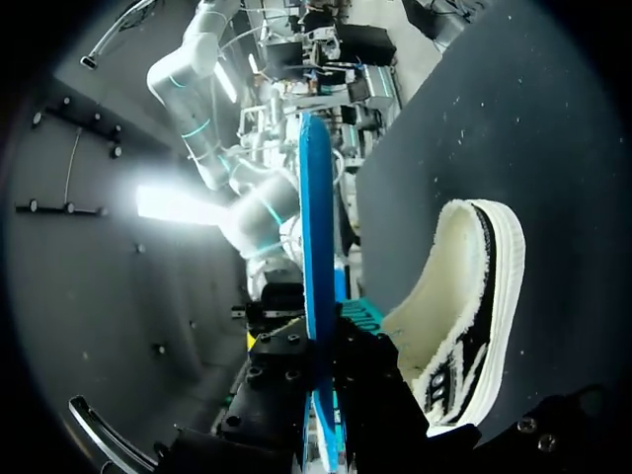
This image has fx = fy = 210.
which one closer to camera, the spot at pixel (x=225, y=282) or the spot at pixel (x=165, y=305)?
Closer: the spot at pixel (x=165, y=305)
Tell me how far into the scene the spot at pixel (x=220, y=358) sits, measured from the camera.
That's 373.3 cm.
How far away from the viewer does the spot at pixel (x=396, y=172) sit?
About 34.8 cm from the camera.
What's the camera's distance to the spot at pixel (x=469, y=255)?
Its depth is about 14.1 cm.
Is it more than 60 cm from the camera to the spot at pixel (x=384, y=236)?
No
